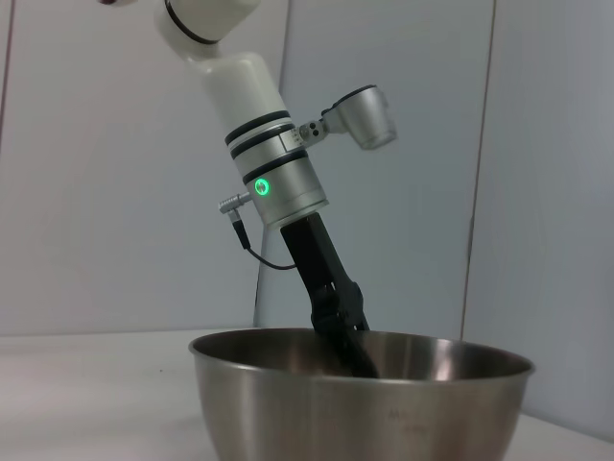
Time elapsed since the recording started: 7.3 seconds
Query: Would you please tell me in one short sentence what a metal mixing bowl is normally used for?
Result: It is normally used for holding and mixing ingredients.
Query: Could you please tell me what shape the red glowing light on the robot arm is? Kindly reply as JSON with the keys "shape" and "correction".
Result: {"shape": "round", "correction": "The glowing light on the arm is green, not red."}
Query: What distance separates the bowl at column 360, row 409 from the surface at column 170, row 384?
Result: About 34.3cm
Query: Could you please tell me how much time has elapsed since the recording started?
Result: 7.3 seconds
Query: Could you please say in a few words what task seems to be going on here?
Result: A robot arm reaching into a bowl.
